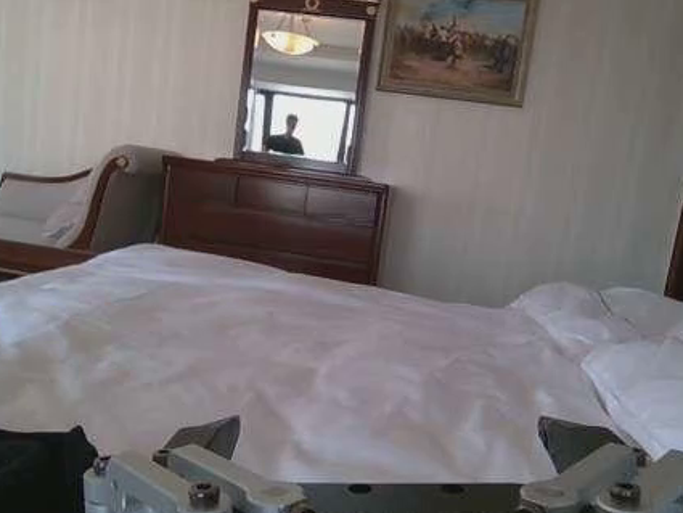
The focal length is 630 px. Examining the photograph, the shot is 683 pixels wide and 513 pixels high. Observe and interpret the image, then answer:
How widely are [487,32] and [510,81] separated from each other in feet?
0.926

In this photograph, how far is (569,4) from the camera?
10.904 ft

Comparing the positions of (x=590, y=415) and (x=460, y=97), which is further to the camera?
(x=460, y=97)

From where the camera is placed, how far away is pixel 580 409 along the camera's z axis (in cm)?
84.3

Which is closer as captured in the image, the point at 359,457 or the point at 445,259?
the point at 359,457

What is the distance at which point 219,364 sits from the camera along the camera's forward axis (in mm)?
839

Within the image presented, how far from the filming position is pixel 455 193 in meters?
3.513

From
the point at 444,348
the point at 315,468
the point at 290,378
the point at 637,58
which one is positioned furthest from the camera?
the point at 637,58

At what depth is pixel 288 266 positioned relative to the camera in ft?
10.504

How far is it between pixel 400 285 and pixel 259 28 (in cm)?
163.1

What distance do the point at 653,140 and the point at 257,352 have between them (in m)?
3.099

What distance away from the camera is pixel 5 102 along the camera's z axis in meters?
3.831

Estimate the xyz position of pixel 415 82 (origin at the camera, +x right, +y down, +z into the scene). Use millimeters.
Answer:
(405, -947, 3473)

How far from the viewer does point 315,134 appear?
3.559 metres

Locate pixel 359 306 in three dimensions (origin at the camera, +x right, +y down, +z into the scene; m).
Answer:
(0.038, 0.106, 1.330)

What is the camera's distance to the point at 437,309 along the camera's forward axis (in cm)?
146.3

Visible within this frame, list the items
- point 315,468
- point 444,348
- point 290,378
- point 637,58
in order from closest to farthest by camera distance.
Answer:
point 315,468 < point 290,378 < point 444,348 < point 637,58

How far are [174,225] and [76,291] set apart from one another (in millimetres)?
2197

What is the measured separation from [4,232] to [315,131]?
1712 millimetres

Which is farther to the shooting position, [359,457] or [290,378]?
[290,378]

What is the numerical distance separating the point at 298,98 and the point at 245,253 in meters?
0.952

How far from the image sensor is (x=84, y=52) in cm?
373.4

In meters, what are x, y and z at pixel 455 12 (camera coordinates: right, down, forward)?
(0.612, -1.307, 3.402)
